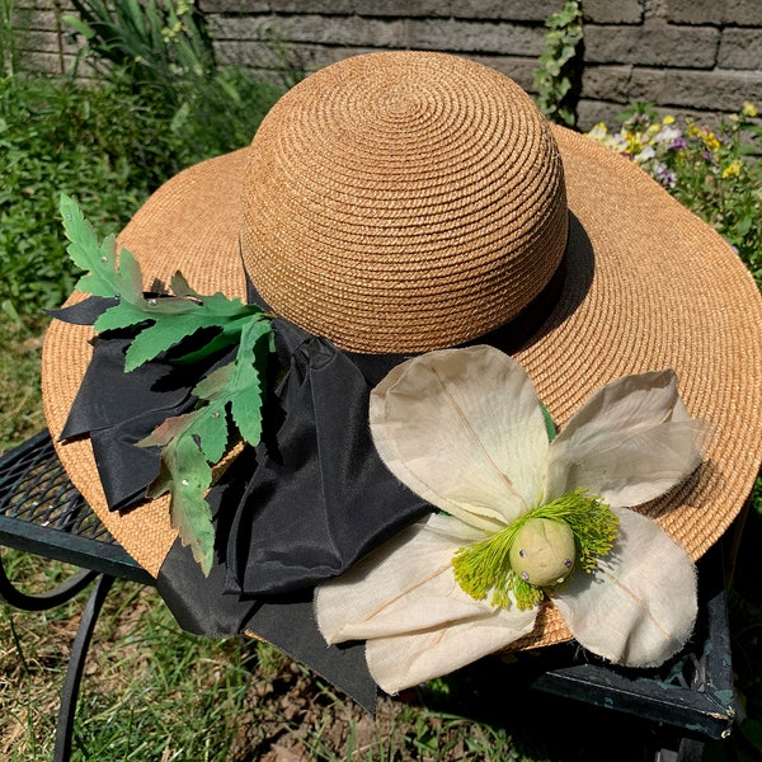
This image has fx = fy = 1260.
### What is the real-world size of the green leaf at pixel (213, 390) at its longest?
The real-world length of the green leaf at pixel (213, 390) comes to approximately 0.208 metres.

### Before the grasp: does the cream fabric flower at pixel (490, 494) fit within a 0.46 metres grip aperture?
Yes

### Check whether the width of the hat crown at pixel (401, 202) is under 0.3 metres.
Yes

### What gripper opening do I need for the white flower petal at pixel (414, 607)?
The white flower petal at pixel (414, 607) has a width of 0.079 metres.

